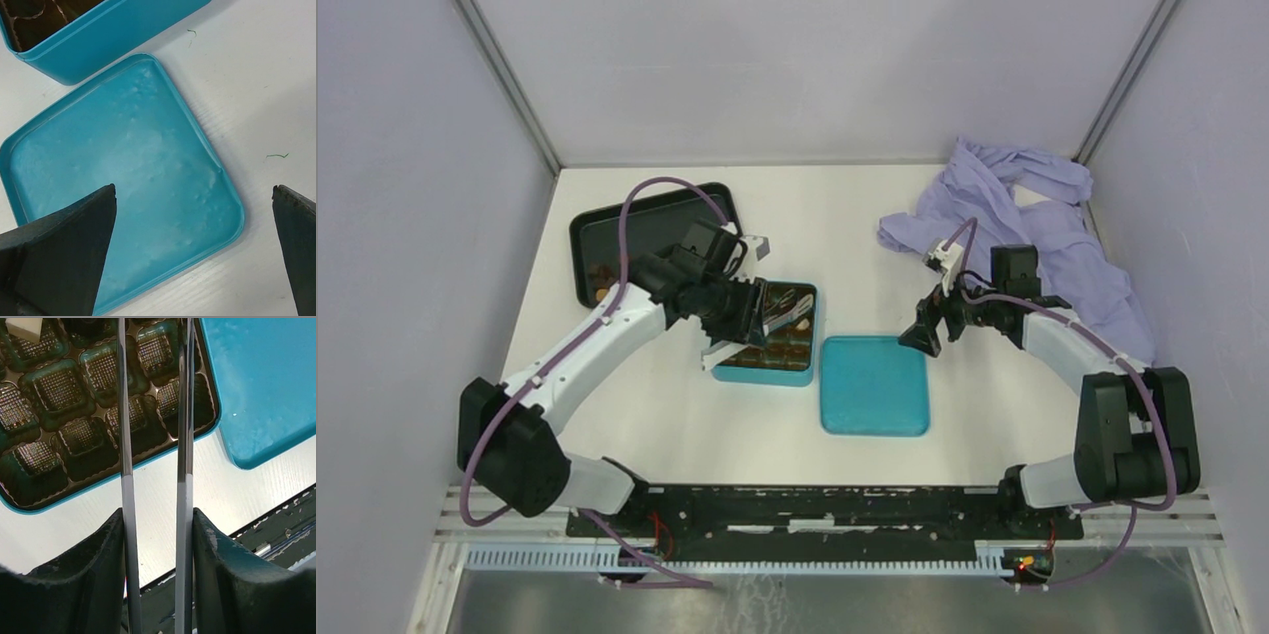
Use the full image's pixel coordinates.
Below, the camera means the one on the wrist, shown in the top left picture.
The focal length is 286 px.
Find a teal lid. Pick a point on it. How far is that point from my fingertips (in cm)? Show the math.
Where the fingertips would meet: at (193, 190), depth ≈ 15.0 cm
Teal lid: at (123, 178), depth ≈ 24.9 cm
Forward = object depth − fingertip depth = 24.9 − 15.0 = 9.9 cm
Right of the fingertips ≈ -6.2 cm
Down from the fingertips ≈ 0.1 cm
Straight-line distance = √(forward² + right² + down²) = √(9.9² + (-6.2)² + 0.1²) = 11.7 cm
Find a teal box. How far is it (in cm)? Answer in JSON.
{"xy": [116, 29], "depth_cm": 23.8}
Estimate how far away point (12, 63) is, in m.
0.30
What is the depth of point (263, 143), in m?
0.23
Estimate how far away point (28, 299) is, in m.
0.07
